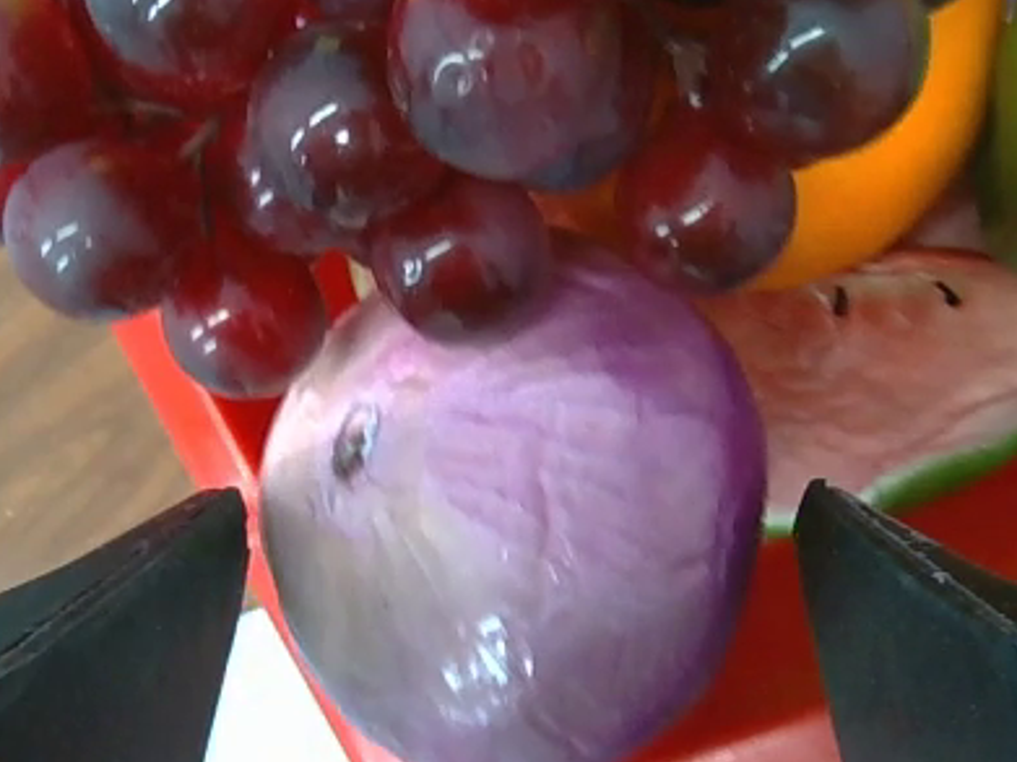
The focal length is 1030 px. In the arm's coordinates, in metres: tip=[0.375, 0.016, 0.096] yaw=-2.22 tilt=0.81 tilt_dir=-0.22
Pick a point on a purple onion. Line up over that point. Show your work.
Purple onion: at (508, 557)
Going straight down, the gripper lands at: (518, 511)
Error right in the image ≈ 0.013 m
Error up in the image ≈ 0.003 m
Image right, in the arm's axes = (cos(yaw), sin(yaw)) = (cos(-2.22), sin(-2.22)) = (-0.605, -0.797)
Image up, in the arm's axes = (-sin(yaw), cos(yaw)) = (0.797, -0.605)
Move = error right × image right + error up × image up = 0.013 × (-0.605, -0.797) + 0.003 × (0.797, -0.605) = (-0.005, -0.012) m
Target = tip + move = (0.375, 0.016) + (-0.005, -0.012) = (0.370, 0.004) m
Distance to move = √((-0.005)² + (-0.012)²) = 0.013 m
Lined up already (within 0.02 m)? 0.013 < 0.02, so yes
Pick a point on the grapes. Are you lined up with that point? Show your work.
Grapes: at (433, 37)
Going straight down, the gripper lands at: (518, 511)
Error right in the image ≈ 0.018 m, after correcting for the viewing angle (in raw pixels, the point is left of the landing spot)
Error up in the image ≈ 0.056 m
Image right, in the arm's axes = (cos(yaw), sin(yaw)) = (cos(-2.22), sin(-2.22)) = (-0.605, -0.797)
Image up, in the arm's axes = (-sin(yaw), cos(yaw)) = (0.797, -0.605)
Move = error right × image right + error up × image up = 0.018 × (-0.605, -0.797) + 0.056 × (0.797, -0.605) = (0.034, -0.048) m
Target = tip + move = (0.375, 0.016) + (0.034, -0.048) = (0.409, -0.032) m
Distance to move = √(0.034² + (-0.048)²) = 0.059 m
Lined up (within 0.02 m)? 0.059 ≥ 0.02, so no
